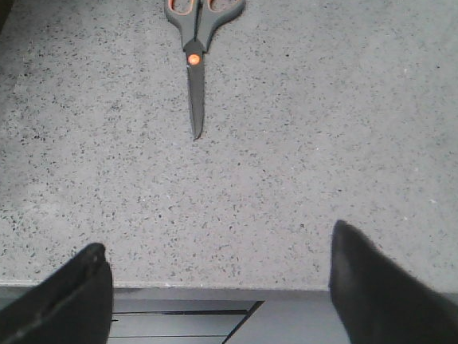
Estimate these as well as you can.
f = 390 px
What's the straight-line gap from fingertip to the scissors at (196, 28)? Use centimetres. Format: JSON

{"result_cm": 30.2}

